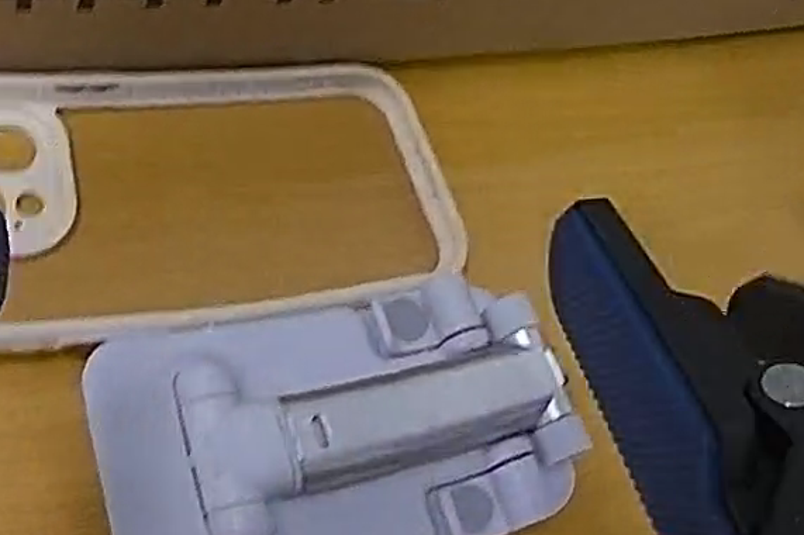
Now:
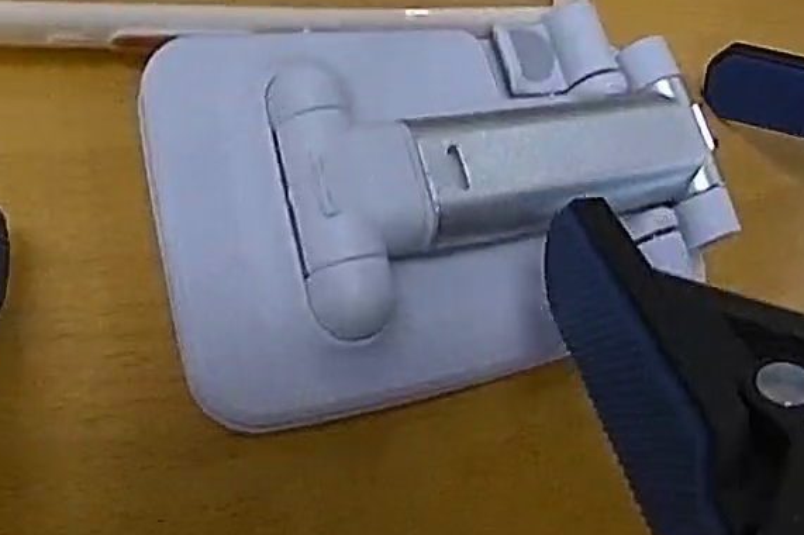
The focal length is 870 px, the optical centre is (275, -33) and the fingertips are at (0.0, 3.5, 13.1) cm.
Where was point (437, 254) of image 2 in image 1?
[308, 493]
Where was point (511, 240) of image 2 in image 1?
[376, 477]
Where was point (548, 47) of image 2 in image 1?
[422, 311]
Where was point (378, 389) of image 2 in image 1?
out of view
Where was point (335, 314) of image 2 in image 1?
out of view
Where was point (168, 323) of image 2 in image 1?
out of view
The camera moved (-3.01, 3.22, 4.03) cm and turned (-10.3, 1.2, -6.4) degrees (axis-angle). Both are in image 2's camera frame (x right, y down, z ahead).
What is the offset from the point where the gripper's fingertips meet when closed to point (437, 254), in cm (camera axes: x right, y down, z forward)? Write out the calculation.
Same point in image 1: (308, 493)
Lens distortion: large, but it has little effect on this depth
With the camera's turn undone = (308, 493) rotated by (10.3, -1.2, 6.4) degrees = (242, 298)
Disparity in x = 242 − 437 = -195 px
Pixels from centre = 242 − 275 = -33 px
Depth = (focal length × move right − pixels from centre × move ahead) / disparity = (870 × (-3.01) − (-33) × 4.03) / (-195) = (-2618.7 − (-132.99)) / (-195) = -2485.71 / (-195) = 12.7 cm
Right of the camera ≈ 2.5 cm
Down from the camera ≈ 4.4 cm
Offset = (right, down, depth) − fingertips = (2.5, 4.4, 12.7) − (0.0, 3.5, 13.1) = (2.5, 0.9, -0.4) cm
Is that point where the fingertips would close? maybe
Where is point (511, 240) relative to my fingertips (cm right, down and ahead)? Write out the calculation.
Same point in image 1: (376, 477)
Lens distortion: large, but it has little effect on this depth
With the camera's turn undone = (376, 477) rotated by (10.3, -1.2, 6.4) degrees = (306, 291)
Disparity in x = 306 − 511 = -205 px
Pixels from centre = 306 − 275 = 31 px
Depth = (focal length × move right − pixels from centre × move ahead) / disparity = (870 × (-3.01) − 31 × 4.03) / (-205) = (-2618.7 − 124.93) / (-205) = -2743.63 / (-205) = 13.4 cm
Right of the camera ≈ 3.9 cm
Down from the camera ≈ 4.5 cm
Offset = (right, down, depth) − fingertips = (3.9, 4.5, 13.4) − (0.0, 3.5, 13.1) = (3.9, 1.0, 0.3) cm
Is that point where the fingertips would close? maybe
